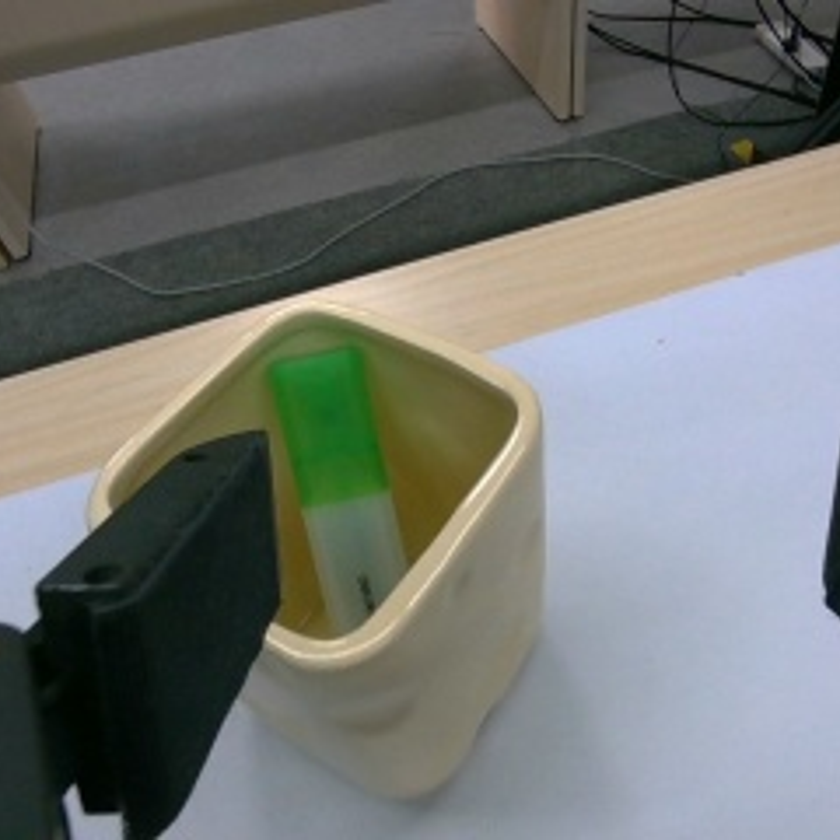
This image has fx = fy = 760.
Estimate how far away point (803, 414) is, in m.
0.308
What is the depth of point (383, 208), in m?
1.555
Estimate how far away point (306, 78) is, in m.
1.921
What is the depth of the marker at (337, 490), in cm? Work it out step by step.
True span ≈ 2.4 cm
Endpoints: (299, 498), (388, 480)
Span in pixels = √((388 - 299)² + (498 - 480)²) = 91 px
Depth = focal length · true span / span in pixels = 760 · 2.4 / 91 = 20.0 cm
